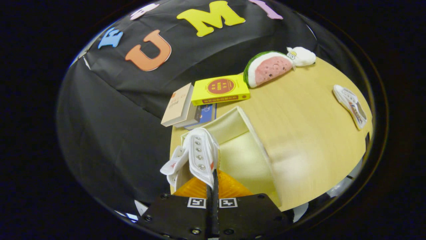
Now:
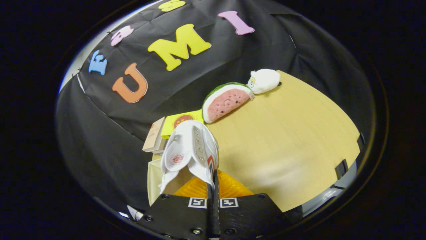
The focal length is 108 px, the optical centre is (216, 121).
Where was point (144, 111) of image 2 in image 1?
[163, 80]
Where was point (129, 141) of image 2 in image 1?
[140, 118]
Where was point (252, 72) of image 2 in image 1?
[288, 48]
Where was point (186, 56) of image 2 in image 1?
[220, 26]
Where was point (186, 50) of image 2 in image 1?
[220, 20]
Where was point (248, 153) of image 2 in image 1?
[307, 118]
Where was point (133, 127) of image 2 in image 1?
[146, 101]
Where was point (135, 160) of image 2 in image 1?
[146, 141]
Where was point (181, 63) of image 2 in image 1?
[213, 31]
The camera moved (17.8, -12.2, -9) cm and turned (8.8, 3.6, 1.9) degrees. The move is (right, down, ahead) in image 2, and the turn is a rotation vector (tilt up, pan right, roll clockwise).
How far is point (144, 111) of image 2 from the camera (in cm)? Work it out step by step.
Same point in image 1: (163, 80)
Lens distortion: too large to triangulate
Depth by eye ~ 75.8 cm
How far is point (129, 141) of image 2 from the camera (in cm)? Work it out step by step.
Same point in image 1: (140, 118)
Lens distortion: too large to triangulate
Depth by eye ~ 74.6 cm
